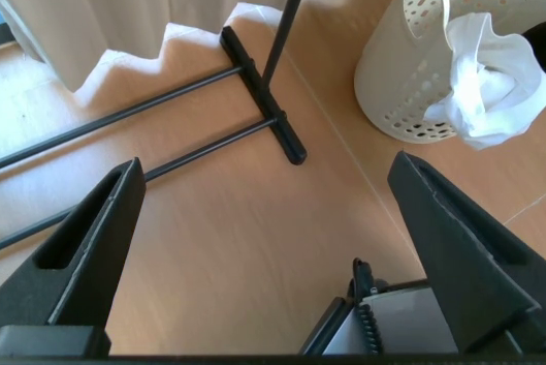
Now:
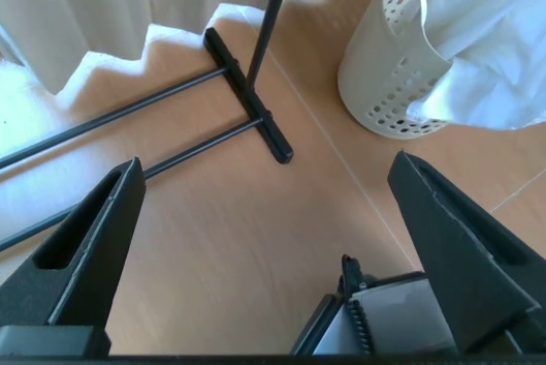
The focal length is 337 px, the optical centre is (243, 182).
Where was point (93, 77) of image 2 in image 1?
[111, 74]
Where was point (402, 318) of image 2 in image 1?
[413, 325]
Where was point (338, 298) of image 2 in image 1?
[348, 302]
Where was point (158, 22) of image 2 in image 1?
[176, 20]
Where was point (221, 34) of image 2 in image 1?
[238, 33]
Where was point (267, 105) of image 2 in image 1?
[282, 106]
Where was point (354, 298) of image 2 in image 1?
[364, 302]
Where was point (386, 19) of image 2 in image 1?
[406, 20]
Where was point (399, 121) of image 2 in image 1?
[417, 125]
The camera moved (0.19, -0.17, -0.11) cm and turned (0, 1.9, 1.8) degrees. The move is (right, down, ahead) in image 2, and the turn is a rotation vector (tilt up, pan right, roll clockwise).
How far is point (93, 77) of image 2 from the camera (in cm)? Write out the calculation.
Same point in image 1: (111, 74)
Lens distortion: small
Without the rotation = (111, 74) rotated by (0, -1.9, -1.8) degrees = (95, 77)
Shift in x = 95 - 93 = 2 px, too small to triangulate
Depth ≈ 81.3 cm
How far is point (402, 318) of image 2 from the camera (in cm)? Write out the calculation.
Same point in image 1: (413, 325)
Lens distortion: small
Without the rotation = (413, 325) rotated by (0, -1.9, -1.8) degrees = (404, 318)
Shift in x = 404 - 402 = 2 px, too small to triangulate
Depth ≈ 49.5 cm
